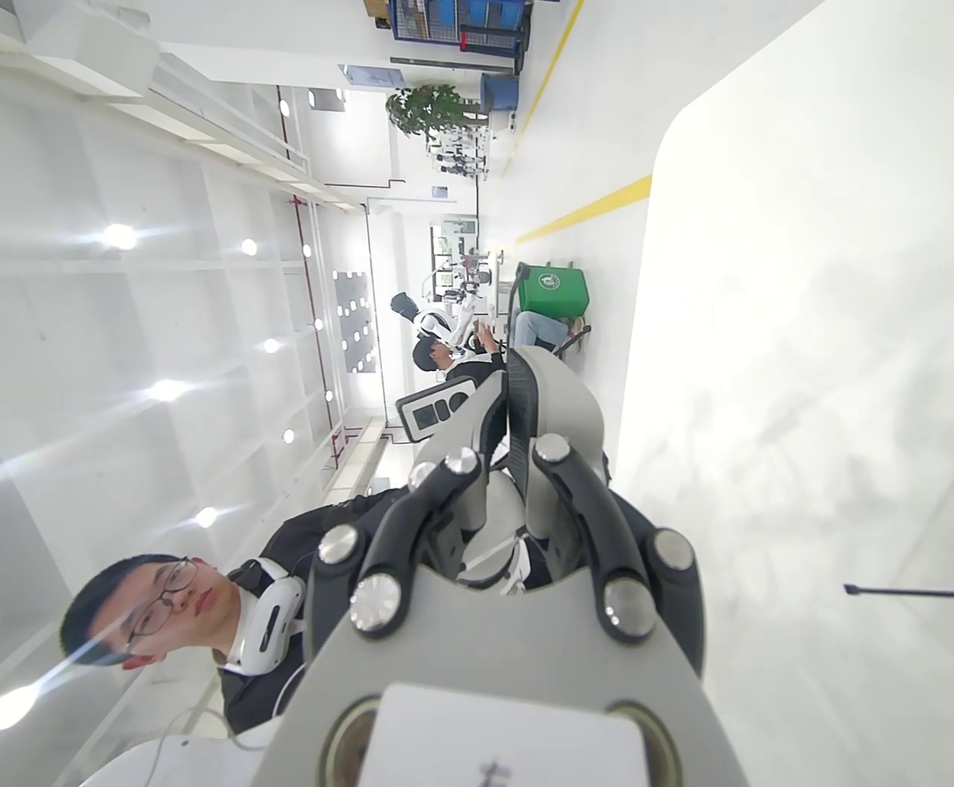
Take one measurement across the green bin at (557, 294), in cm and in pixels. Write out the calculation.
Physical size: about 49.4 cm
Edge pixels: (518, 290), (588, 295)
Size in pixels = sqrt((588 - 518)^2 + (295 - 290)^2) = 70 px
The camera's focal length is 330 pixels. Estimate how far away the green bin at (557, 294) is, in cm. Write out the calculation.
Distance = focal length * physical size / size in pixels = 330 * 49.4 / 70 = 232.9 cm
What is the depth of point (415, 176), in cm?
700.0
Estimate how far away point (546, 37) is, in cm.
326.7
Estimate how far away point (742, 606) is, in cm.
27.5
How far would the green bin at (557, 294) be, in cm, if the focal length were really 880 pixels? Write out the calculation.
Distance = focal length * physical size / size in pixels = 880 * 49.4 / 70 = 621.0 cm
